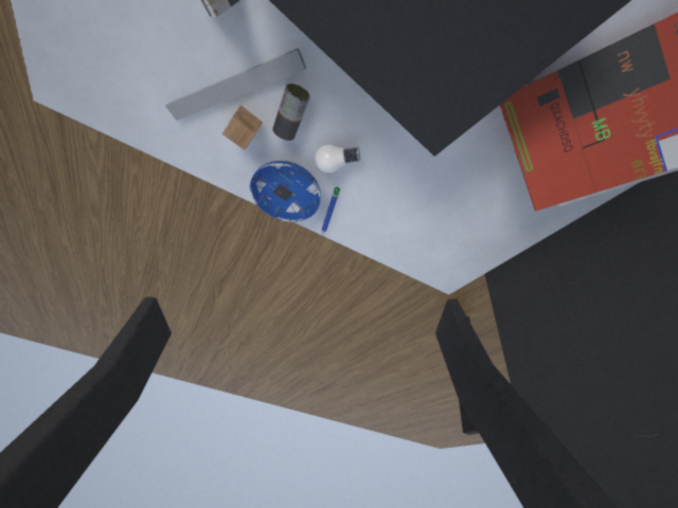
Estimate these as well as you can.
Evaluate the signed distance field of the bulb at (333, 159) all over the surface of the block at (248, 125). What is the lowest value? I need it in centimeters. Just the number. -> 6.7
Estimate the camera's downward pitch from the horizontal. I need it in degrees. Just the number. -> 40
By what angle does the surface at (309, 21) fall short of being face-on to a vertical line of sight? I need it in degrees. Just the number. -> 0
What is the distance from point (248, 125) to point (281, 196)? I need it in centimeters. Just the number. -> 11.1
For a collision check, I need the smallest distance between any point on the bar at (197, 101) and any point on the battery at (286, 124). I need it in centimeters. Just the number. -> 0.6
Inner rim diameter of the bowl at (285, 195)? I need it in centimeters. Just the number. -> 8.9
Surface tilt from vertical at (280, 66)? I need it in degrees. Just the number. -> 90
